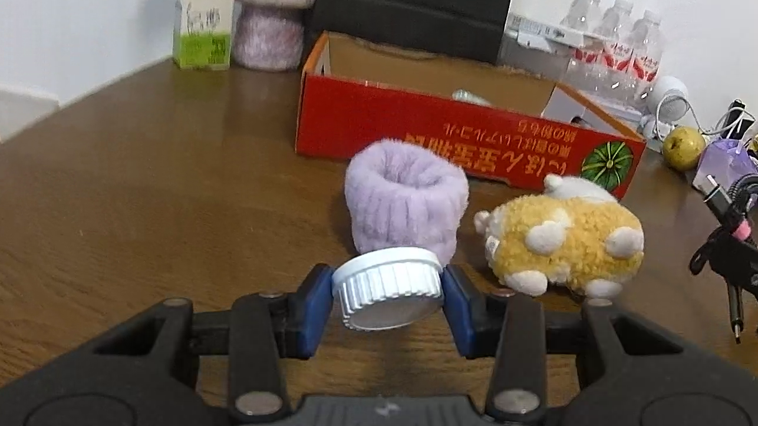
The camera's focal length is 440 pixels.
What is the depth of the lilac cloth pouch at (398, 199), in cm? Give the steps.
True span ≈ 6.6 cm
Edge pixels: (345, 192), (465, 209)
Span in the image = √((465 - 345)² + (209 - 192)²) = 121 px
Depth = focal length · true span / span in the image = 440 · 6.6 / 121 = 24.0 cm
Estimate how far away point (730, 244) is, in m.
0.157
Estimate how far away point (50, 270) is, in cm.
17.8
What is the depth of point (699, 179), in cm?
51.0
